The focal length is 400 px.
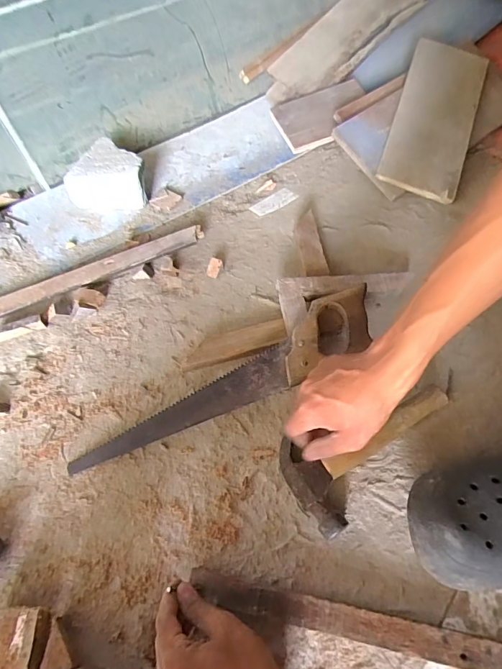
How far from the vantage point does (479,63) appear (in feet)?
2.753

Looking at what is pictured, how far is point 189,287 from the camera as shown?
647mm

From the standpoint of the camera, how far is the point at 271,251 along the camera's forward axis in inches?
26.60

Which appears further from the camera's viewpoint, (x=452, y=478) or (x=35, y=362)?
(x=35, y=362)

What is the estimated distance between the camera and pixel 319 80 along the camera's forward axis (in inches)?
34.88

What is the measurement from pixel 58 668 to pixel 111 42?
0.961 metres

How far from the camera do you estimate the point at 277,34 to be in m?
0.929

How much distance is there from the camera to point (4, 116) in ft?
2.403

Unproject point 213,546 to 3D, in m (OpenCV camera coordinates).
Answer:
(-0.041, 0.230, 0.436)

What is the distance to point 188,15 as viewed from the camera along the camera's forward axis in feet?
2.664

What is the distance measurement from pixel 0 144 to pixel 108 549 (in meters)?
0.728

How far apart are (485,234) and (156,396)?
1.370 ft

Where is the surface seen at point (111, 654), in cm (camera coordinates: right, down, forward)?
(-13.5, 31.1, 39.1)

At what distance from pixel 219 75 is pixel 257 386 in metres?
0.732

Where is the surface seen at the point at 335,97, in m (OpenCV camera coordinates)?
(0.179, -0.501, 0.849)

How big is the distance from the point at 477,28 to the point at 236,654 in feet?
4.045

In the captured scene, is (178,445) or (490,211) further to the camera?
(178,445)

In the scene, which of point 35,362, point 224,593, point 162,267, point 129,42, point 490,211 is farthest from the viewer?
point 129,42

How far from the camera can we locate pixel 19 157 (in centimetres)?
75.5

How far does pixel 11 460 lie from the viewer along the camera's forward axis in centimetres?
50.3

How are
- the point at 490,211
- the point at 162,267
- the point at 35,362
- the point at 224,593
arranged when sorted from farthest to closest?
the point at 162,267, the point at 35,362, the point at 224,593, the point at 490,211

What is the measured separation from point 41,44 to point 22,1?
0.064 metres

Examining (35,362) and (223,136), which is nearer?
(35,362)
